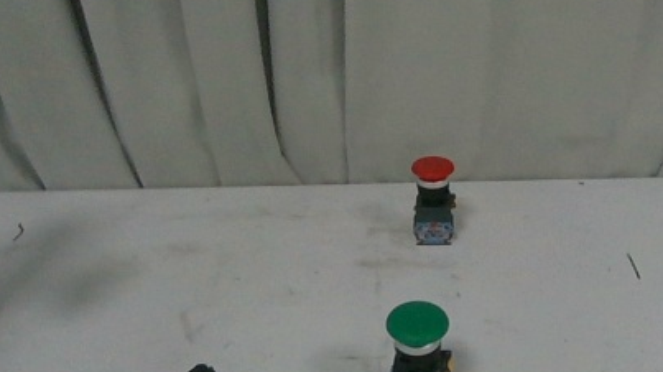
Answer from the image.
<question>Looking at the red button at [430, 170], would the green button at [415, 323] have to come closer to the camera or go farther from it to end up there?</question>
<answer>farther</answer>
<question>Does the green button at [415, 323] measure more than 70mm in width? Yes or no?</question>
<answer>no</answer>
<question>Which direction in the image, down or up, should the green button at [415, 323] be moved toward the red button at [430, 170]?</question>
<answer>up</answer>
